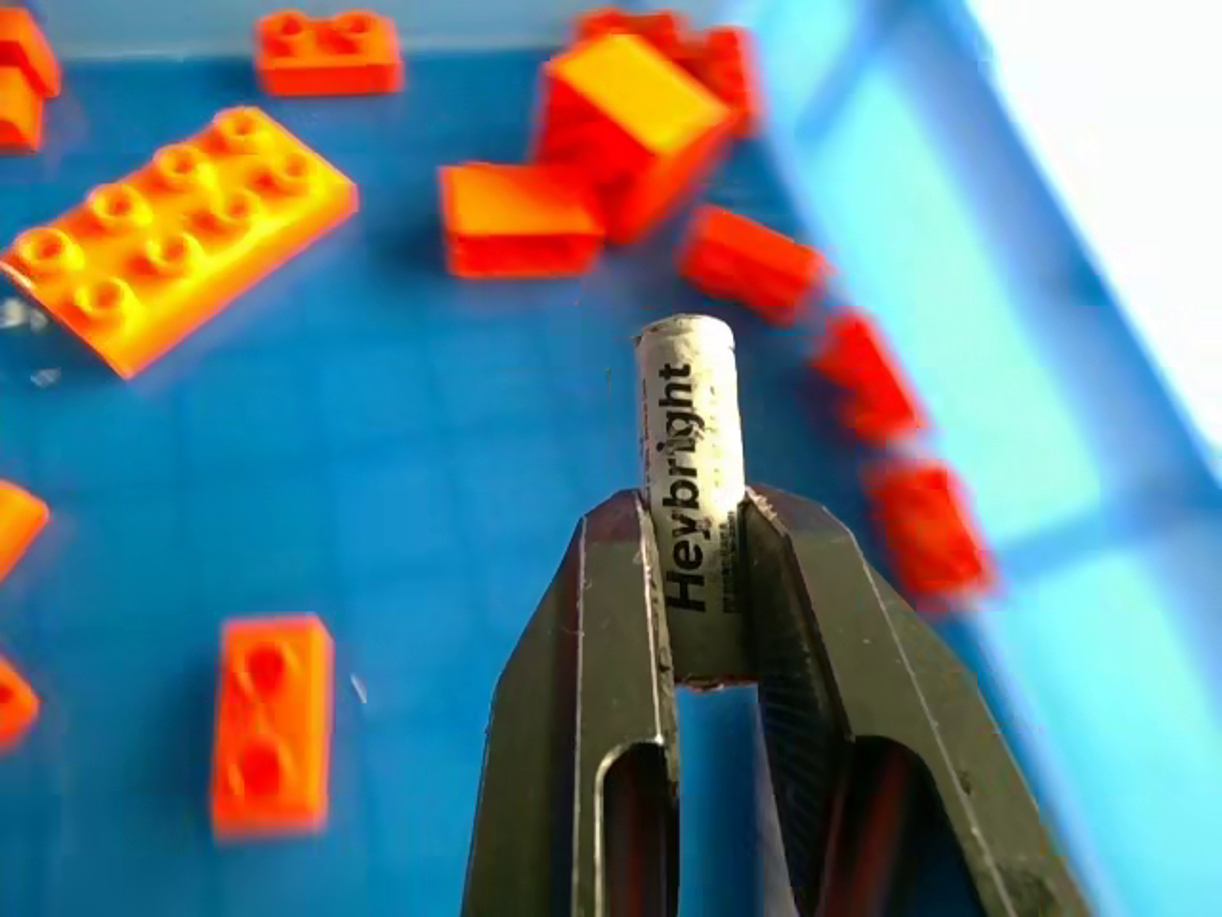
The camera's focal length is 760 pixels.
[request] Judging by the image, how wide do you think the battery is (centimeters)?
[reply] 1.2
